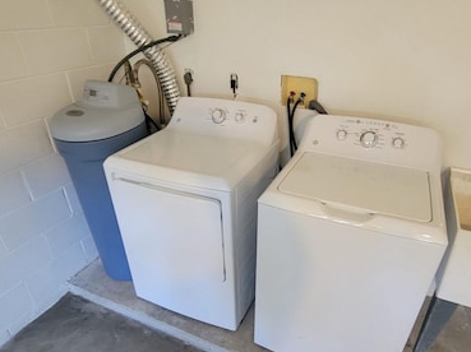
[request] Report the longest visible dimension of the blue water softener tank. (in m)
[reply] 0.91 m.
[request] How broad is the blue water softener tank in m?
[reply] 0.40 m.
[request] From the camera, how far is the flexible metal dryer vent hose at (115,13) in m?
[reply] 1.96 m.
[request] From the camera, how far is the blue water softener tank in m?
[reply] 1.79 m.
